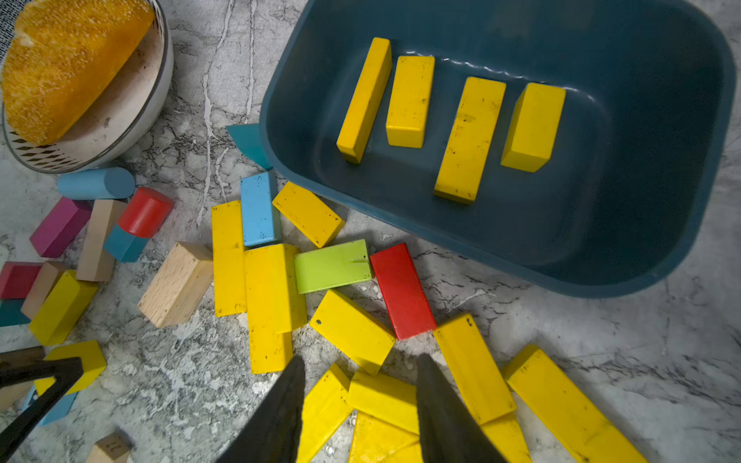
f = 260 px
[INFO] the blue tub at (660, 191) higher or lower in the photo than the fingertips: higher
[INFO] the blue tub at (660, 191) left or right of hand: right
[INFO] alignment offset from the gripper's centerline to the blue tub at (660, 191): right by 15.9 cm, up by 4.1 cm
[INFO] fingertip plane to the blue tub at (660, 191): 6.9 cm
